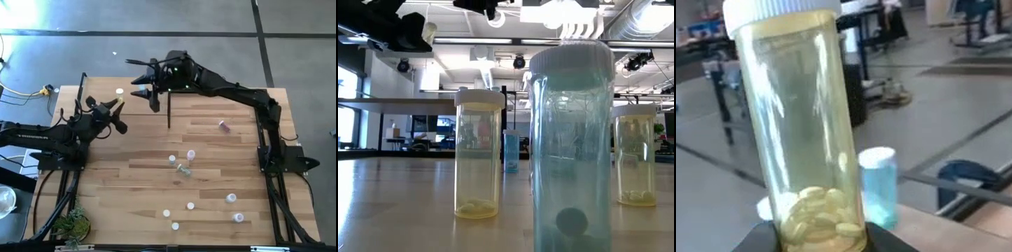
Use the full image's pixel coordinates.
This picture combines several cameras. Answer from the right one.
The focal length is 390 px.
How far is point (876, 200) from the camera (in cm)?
31.3
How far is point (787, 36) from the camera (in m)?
0.09
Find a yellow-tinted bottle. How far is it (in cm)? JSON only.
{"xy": [806, 134], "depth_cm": 9.4}
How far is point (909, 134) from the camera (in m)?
3.29
